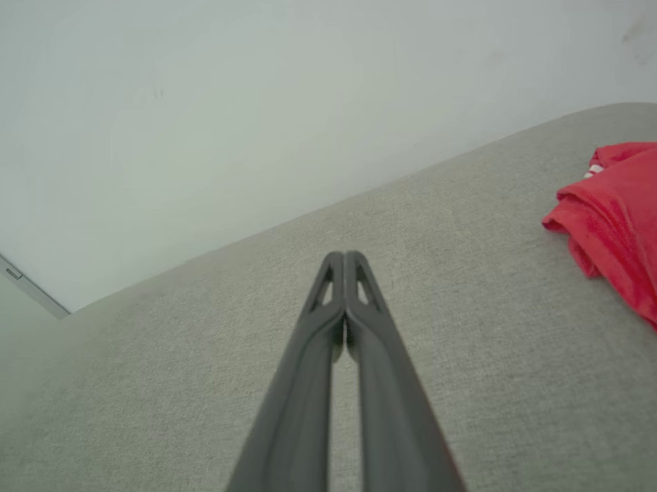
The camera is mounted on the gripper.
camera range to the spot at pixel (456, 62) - 52 cm
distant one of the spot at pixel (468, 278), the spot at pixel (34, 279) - the spot at pixel (34, 279)
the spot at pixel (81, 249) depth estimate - 83 cm
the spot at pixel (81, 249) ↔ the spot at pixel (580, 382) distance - 99 cm
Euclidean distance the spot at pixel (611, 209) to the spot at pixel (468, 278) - 10 cm
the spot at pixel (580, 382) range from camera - 16 cm
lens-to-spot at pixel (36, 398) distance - 41 cm
